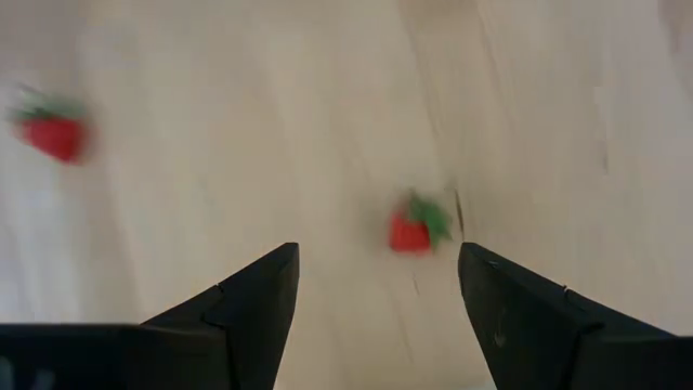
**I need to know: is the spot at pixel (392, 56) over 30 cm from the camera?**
no

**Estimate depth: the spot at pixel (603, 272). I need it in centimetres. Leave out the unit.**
20.1

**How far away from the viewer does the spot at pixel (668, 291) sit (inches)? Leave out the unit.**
7.7

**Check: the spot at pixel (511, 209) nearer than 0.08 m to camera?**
no

